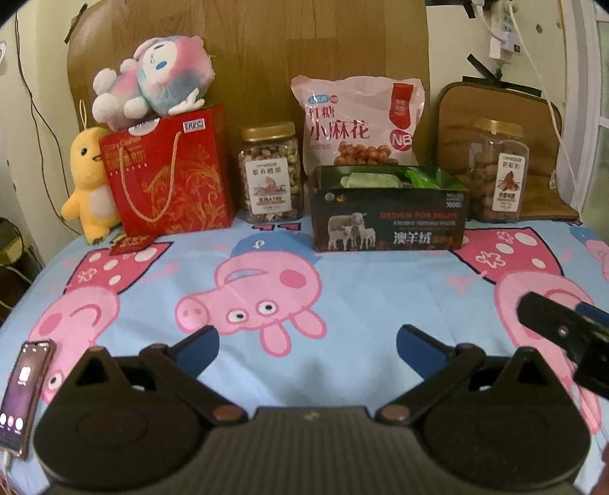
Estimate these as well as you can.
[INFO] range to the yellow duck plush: 39.4 centimetres
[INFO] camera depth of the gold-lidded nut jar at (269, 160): 38.9 centimetres
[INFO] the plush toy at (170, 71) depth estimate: 30.4 centimetres
